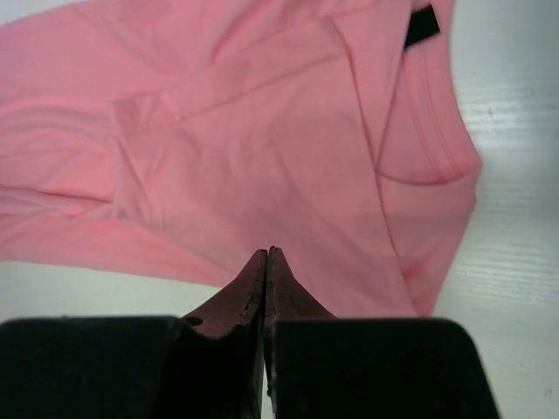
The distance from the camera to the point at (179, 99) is 23 cm.
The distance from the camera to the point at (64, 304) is 33 cm.
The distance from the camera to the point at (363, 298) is 22 cm.
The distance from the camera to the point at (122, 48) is 24 cm.
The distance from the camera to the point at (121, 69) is 25 cm.
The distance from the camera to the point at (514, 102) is 17 cm.
